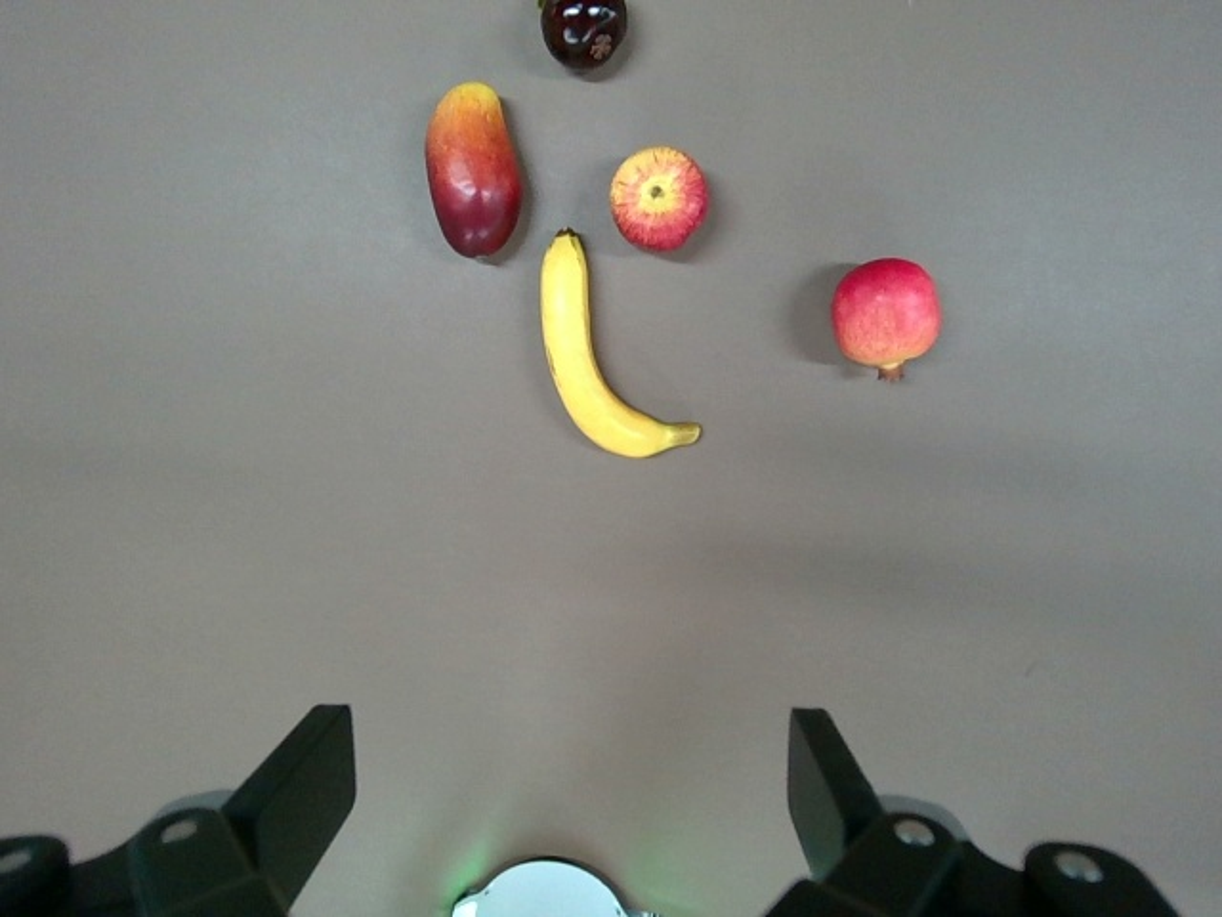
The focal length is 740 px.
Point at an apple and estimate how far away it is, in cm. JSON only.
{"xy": [659, 190], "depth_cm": 50.9}
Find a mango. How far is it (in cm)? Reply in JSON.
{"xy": [468, 144], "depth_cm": 51.9}
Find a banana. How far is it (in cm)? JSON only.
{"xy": [617, 428], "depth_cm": 57.7}
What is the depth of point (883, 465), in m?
0.60
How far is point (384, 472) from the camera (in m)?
0.63
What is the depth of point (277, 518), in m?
0.64
